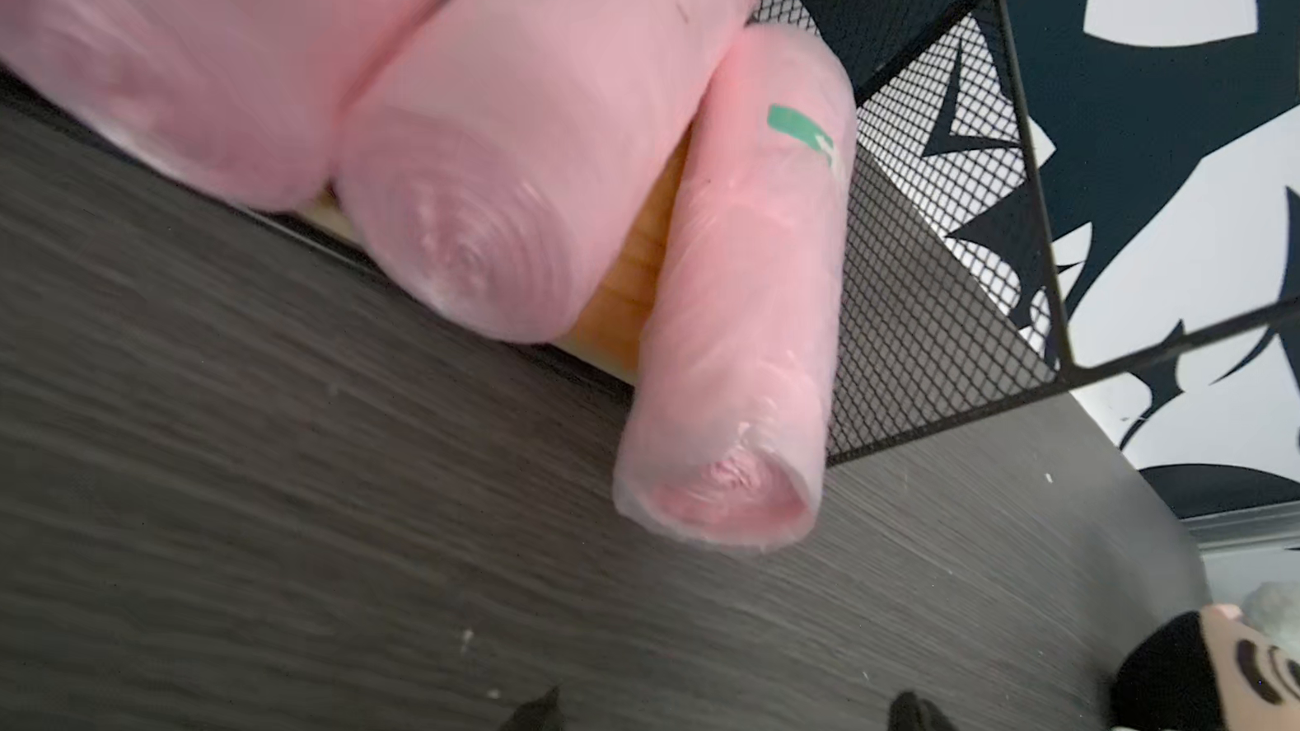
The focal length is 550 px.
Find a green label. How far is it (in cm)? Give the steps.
Position in the image: (786, 119)
Endpoints: (769, 109), (835, 152)
Size in the image = sqrt((835 - 769)^2 + (152 - 109)^2) = 79 px
Physical size: about 2.1 cm
Distance = focal length * physical size / size in the image = 550 * 2.1 / 79 = 14.6 cm
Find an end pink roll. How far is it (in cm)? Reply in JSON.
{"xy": [203, 51], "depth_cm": 7.4}
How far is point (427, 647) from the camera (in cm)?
10.9
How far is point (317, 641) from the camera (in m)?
0.10
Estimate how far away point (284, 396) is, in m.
0.10
